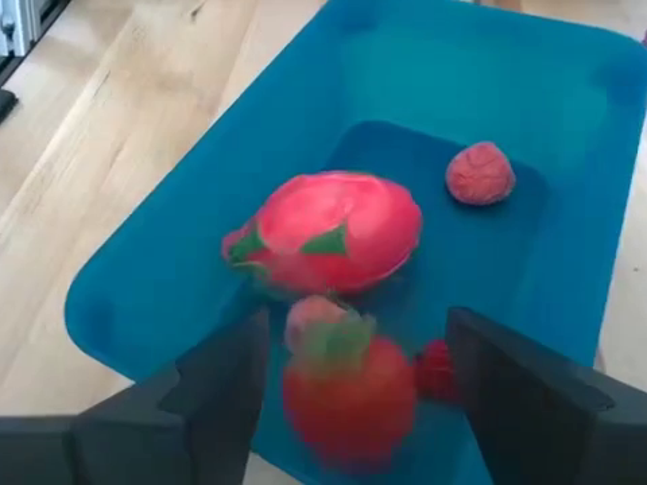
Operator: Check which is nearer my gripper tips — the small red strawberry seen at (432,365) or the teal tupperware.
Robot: The small red strawberry
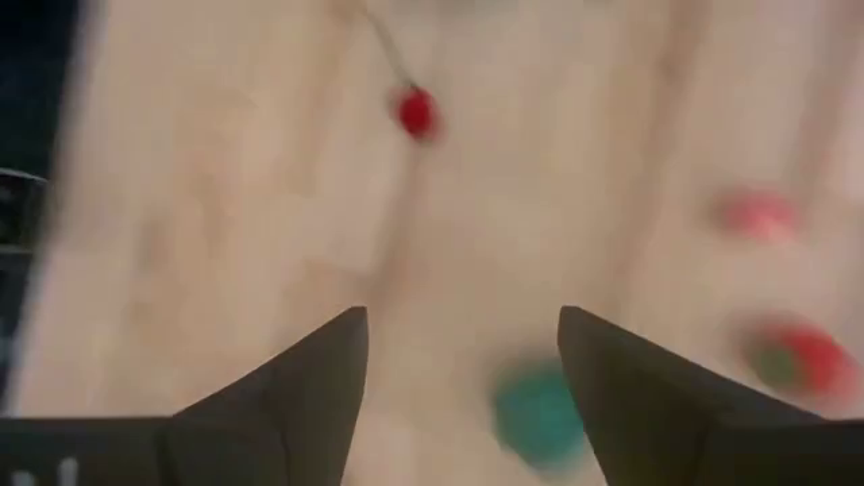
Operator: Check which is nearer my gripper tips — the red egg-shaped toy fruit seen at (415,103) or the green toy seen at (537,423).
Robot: The green toy
